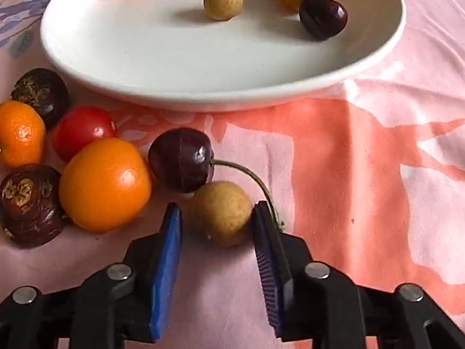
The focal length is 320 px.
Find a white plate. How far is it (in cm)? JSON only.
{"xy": [171, 74], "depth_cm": 17.6}
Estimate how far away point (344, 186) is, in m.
0.131
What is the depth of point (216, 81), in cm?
17.1
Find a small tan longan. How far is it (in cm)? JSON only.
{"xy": [219, 213], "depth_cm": 11.0}
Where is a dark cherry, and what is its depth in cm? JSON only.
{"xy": [181, 158], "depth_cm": 12.0}
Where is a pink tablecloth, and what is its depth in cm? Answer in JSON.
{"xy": [402, 208], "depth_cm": 12.1}
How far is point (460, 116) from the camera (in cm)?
14.7
